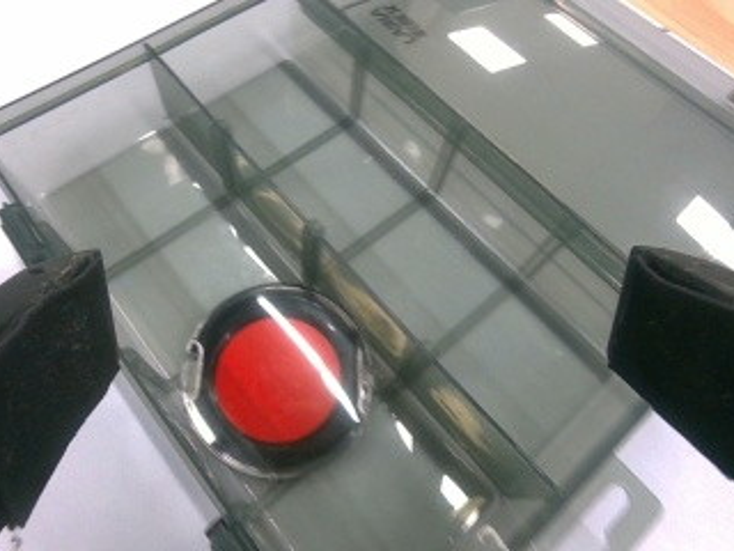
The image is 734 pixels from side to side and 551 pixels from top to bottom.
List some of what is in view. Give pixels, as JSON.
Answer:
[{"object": "clear case", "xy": [283, 384]}]

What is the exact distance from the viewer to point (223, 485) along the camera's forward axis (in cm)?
15.2

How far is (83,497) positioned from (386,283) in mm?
122

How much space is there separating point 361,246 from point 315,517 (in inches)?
3.77

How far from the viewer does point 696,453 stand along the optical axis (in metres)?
0.176

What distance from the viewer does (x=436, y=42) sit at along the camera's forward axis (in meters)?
0.245

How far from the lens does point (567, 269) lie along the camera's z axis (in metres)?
0.174

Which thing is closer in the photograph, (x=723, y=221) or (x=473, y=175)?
(x=473, y=175)

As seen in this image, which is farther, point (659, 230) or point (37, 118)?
point (659, 230)

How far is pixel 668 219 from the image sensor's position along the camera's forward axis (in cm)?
21.4

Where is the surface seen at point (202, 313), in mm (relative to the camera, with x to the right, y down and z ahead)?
(-59, 14, 174)

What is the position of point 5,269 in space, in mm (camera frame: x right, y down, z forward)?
(-133, -2, 172)

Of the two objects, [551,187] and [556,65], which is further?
[556,65]

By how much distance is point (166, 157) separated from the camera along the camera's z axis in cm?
19.9

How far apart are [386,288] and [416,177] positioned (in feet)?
0.167

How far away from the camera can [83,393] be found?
7.2 cm

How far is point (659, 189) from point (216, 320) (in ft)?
0.620

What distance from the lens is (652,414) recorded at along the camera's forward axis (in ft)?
0.589
